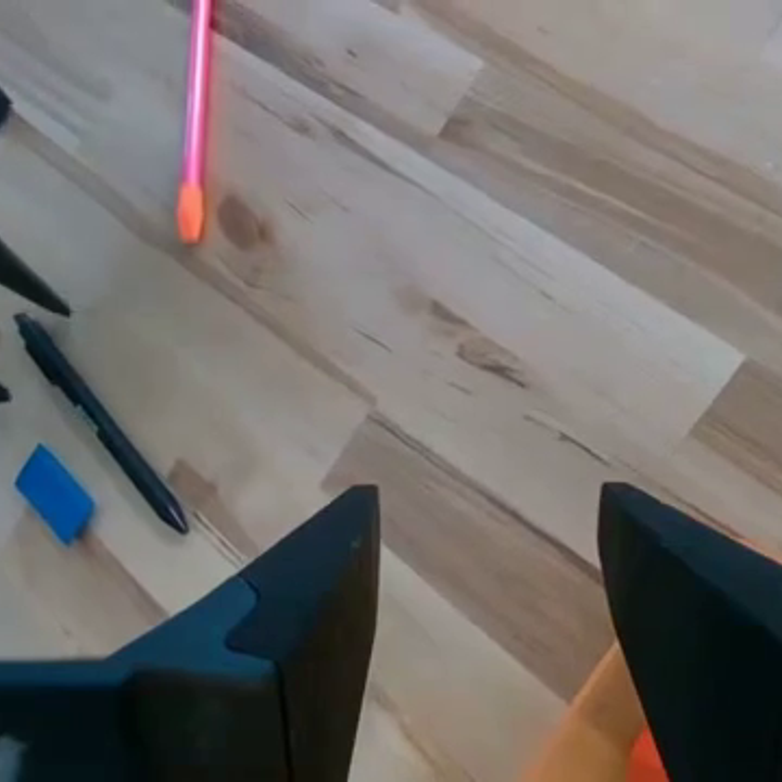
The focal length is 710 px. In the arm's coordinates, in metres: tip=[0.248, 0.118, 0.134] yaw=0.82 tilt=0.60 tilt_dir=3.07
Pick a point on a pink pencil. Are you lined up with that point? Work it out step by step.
Pink pencil: pixel (196, 83)
Going straight down, the gripper lands at: (628, 481)
Error right in the image ≈ -0.185 m
Error up in the image ≈ 0.178 m
Image right, in the arm's axes = (cos(yaw), sin(yaw)) = (cos(0.82), sin(0.82)) = (0.682, 0.731)
Image up, in the arm's axes = (-sin(yaw), cos(yaw)) = (-0.731, 0.682)
Move = error right * image right + error up * image up = -0.185 * (0.682, 0.731) + 0.178 * (-0.731, 0.682) = (-0.256, -0.014) m
New position = tip + move = (0.248, 0.118) + (-0.256, -0.014) = (-0.008, 0.104) m
Distance to move = sqrt((-0.256)^2 + (-0.014)^2) = 0.256 m
Lined up (within 0.02 m)? 0.256 >= 0.02, so no
